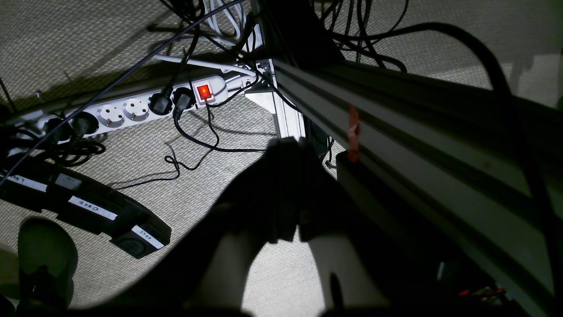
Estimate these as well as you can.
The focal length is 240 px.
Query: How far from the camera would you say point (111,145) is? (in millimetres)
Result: Roughly 560 millimetres.
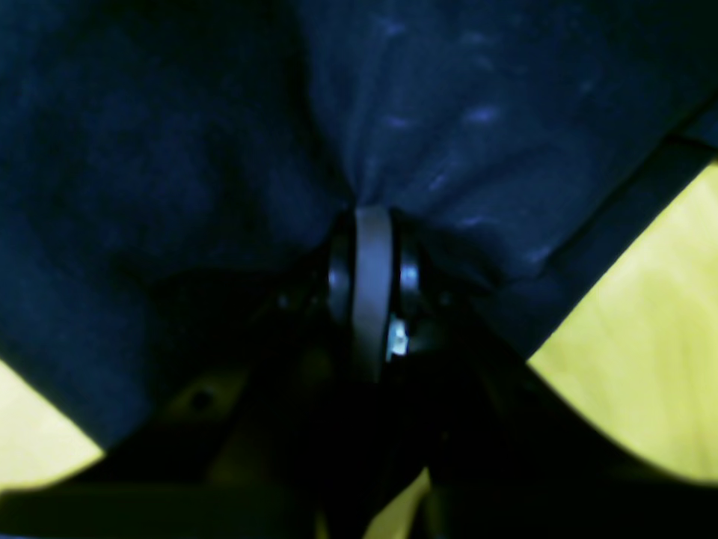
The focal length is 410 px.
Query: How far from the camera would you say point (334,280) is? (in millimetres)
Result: Roughly 96 millimetres.
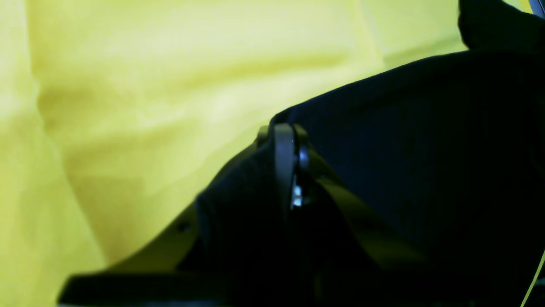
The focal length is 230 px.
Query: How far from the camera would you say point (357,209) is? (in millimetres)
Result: Roughly 76 millimetres.
